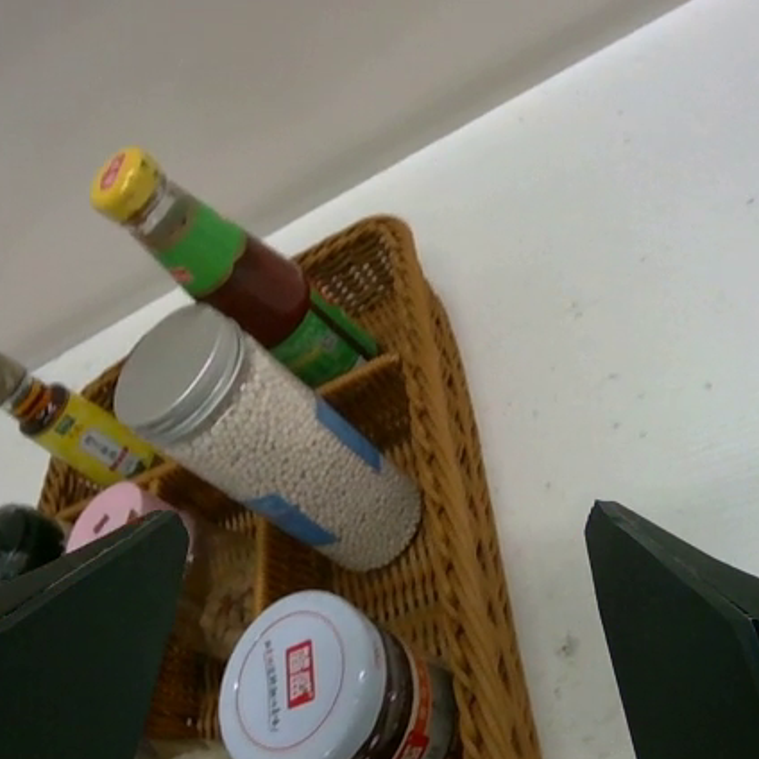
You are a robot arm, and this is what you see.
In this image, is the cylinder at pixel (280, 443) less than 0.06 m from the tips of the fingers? No
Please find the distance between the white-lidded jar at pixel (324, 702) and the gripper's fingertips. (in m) Around 0.10 m
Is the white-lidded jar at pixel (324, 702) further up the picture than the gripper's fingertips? No
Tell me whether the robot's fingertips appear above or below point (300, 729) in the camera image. Above
